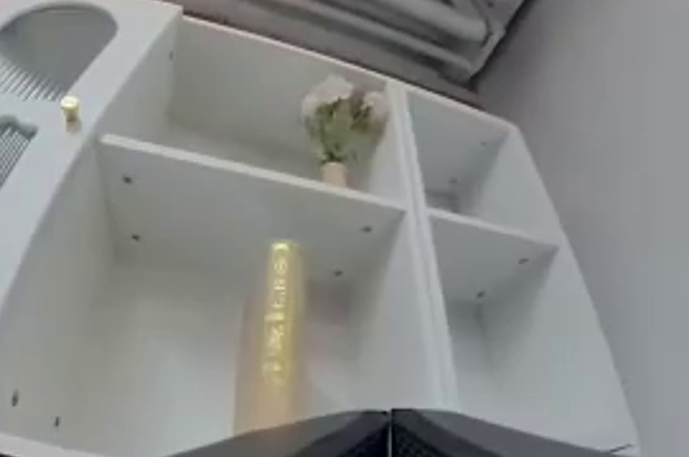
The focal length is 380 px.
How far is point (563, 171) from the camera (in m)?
1.116
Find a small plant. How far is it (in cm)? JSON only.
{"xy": [344, 115], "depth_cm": 64.0}
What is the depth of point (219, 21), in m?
1.257
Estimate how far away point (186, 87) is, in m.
0.681
